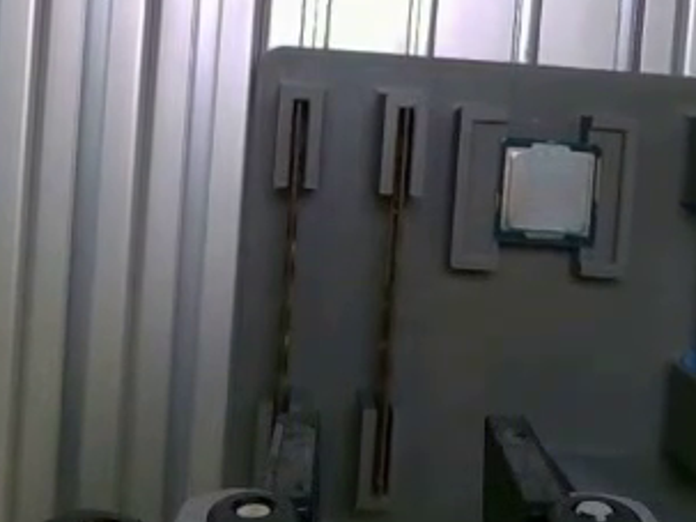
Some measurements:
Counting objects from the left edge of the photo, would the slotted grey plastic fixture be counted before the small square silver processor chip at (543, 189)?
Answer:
Yes.
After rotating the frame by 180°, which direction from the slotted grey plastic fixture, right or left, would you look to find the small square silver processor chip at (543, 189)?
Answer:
Left.
